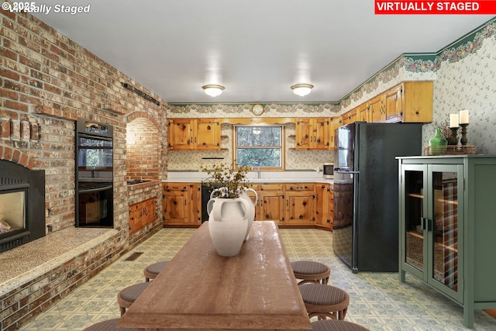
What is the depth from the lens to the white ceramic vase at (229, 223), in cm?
162.2
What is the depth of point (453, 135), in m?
2.85
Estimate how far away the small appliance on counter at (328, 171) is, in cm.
623.0
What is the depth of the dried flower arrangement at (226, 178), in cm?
176.4
